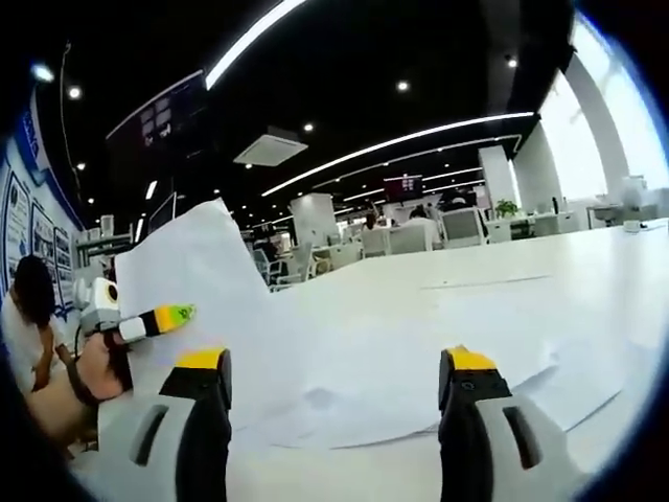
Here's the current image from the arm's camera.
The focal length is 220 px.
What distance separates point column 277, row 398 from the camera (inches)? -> 7.0 inches
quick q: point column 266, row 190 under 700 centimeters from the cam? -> yes
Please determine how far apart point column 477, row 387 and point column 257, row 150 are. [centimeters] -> 365.9 centimeters
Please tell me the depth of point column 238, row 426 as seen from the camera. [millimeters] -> 135 millimeters
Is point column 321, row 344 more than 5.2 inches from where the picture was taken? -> yes
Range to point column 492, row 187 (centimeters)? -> 432.9 centimeters
